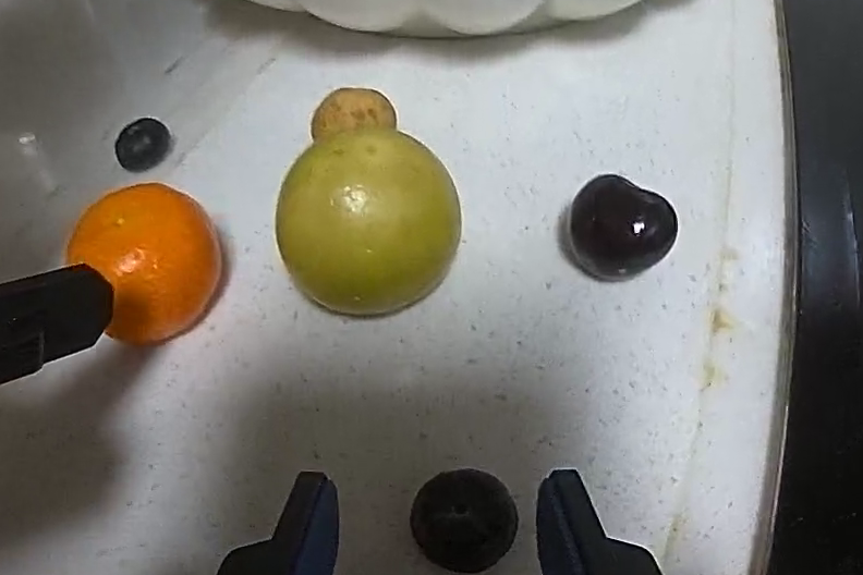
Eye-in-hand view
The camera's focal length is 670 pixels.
Is the dark cherry at (623, 225) or the yellow-green fruit at (367, 223) longer in real life?
Answer: the yellow-green fruit
quick one: does the dark cherry at (623, 225) move right or left to get to the yellow-green fruit at (367, 223)?
Answer: left
Does the small dark round fruit at (464, 520) span less than 0.4 in in width? (Y/N)
Answer: N
For a robot that picked up the small dark round fruit at (464, 520), which way would it carry it to reach the dark cherry at (623, 225), left or right in the frame?
Answer: right
can you tell me if the yellow-green fruit at (367, 223) is down or up from the small dark round fruit at (464, 520) in the picture?
Answer: up
To get the small dark round fruit at (464, 520) onto the dark cherry at (623, 225), is the required image direction down or up?
Answer: up
